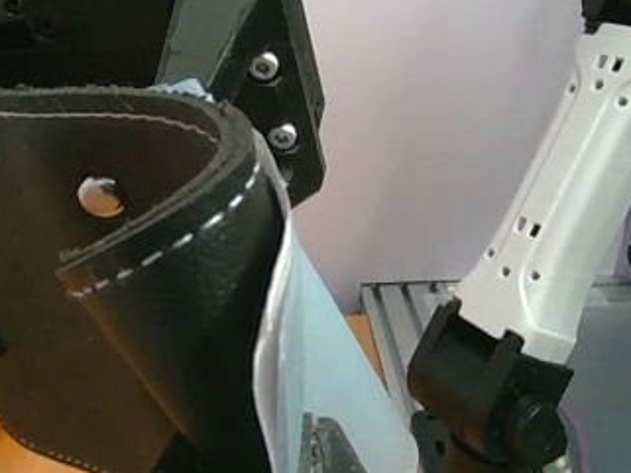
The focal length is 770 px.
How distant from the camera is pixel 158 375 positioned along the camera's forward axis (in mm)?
76

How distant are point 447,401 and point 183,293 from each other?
423 mm

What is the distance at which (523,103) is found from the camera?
29.62 inches

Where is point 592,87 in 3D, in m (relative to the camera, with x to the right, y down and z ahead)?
(0.153, -0.083, 0.434)

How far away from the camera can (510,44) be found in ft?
2.38

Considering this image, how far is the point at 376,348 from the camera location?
28.45 inches

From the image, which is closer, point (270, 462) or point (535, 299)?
point (270, 462)

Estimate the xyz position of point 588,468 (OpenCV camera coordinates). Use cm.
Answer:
(19.4, 16.5, 57.5)

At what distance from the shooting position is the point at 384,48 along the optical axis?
2.326ft

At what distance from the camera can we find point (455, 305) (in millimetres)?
487

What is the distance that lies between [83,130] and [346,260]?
2.331ft

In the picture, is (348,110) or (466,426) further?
(348,110)

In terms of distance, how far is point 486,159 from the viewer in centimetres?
77.4

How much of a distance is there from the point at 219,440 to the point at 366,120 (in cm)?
67.6

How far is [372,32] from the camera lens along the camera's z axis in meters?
0.70

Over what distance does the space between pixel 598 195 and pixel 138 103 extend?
15.30 inches

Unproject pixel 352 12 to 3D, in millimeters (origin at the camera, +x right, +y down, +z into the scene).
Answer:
(33, -203, 691)

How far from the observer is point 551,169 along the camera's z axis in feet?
1.47

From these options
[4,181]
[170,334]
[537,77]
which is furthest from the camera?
[537,77]

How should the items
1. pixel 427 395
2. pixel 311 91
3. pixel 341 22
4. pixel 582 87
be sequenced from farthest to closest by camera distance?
pixel 341 22 → pixel 427 395 → pixel 582 87 → pixel 311 91

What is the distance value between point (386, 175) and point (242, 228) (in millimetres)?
701

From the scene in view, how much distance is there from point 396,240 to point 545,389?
35.2 cm

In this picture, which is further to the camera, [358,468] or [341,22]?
[341,22]
